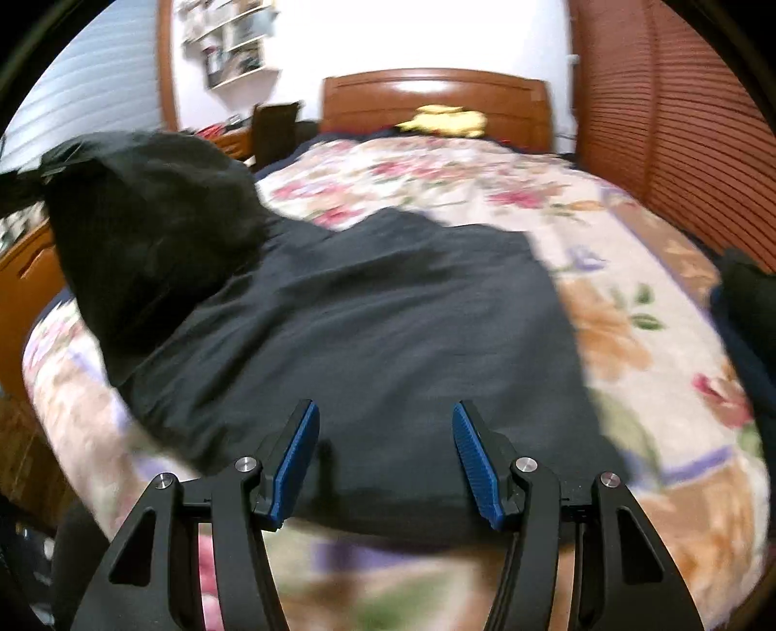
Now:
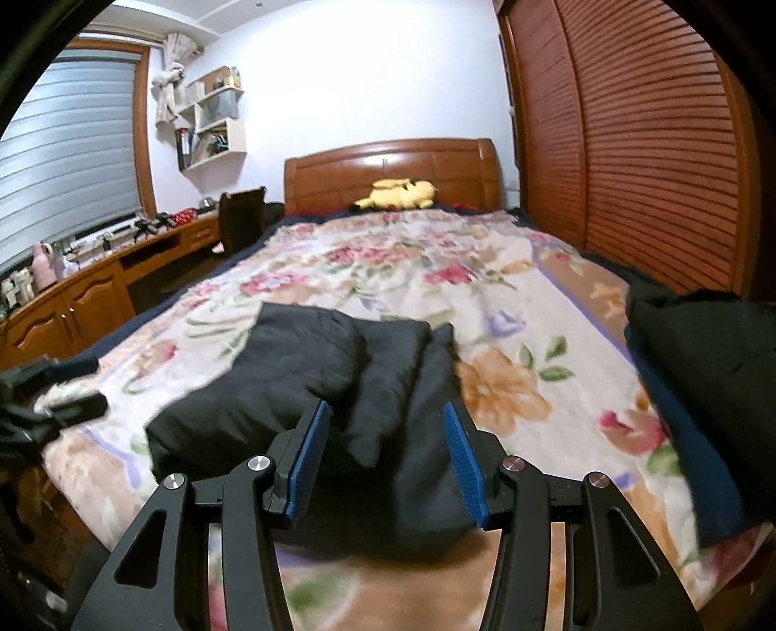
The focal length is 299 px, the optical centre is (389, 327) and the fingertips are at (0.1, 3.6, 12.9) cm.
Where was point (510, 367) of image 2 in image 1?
[603, 304]
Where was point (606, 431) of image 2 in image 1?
[703, 396]
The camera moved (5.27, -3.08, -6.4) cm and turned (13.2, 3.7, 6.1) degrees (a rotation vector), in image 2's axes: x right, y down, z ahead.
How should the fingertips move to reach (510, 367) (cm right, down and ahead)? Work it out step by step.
Match in image 1: (603, 304)
Lens distortion: too large to triangulate
Depth ≈ 29.4 cm
Right of the camera ≈ 12.8 cm
Down from the camera ≈ 4.1 cm
From the fingertips = (right, down, depth) - fingertips = (12.8, 4.1, 29.4) - (0.1, 3.6, 12.9) = (12.7, 0.5, 16.5) cm
Between the fingers? no
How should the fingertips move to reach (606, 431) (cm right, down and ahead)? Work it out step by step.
Match in image 1: (703, 396)
Lens distortion: too large to triangulate
Depth ≈ 18.9 cm
Right of the camera ≈ 18.1 cm
Down from the camera ≈ 8.6 cm
From the fingertips = (right, down, depth) - fingertips = (18.1, 8.6, 18.9) - (0.1, 3.6, 12.9) = (18.0, 5.0, 6.0) cm
Between the fingers? no
